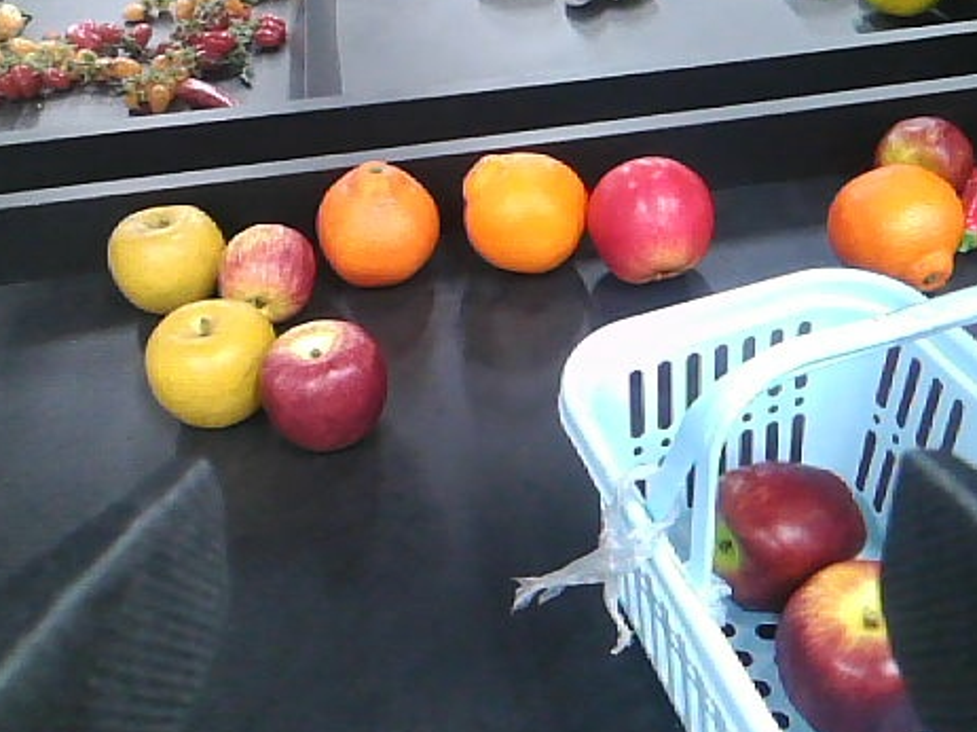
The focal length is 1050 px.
Q: fingertip offset to the dark red apple @ [834, 656] in gripper frame?
Head 12.1 centimeters to the right, 25.6 centimeters down and 25.8 centimeters forward.

Is the basket @ [783, 364] leftwards compared to the claw? Yes or no?
no

remaining gripper advance to the basket @ [783, 364]?
Roughly 21.2 centimeters ahead of the tips.

